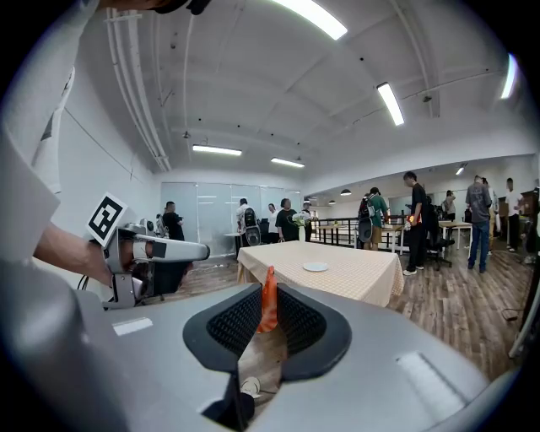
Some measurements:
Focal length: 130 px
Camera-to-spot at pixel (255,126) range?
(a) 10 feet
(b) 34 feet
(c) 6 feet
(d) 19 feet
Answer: (a) 10 feet
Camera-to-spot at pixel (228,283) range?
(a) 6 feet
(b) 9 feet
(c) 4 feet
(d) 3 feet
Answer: (a) 6 feet
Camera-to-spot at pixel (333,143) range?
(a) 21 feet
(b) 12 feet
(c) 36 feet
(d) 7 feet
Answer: (b) 12 feet
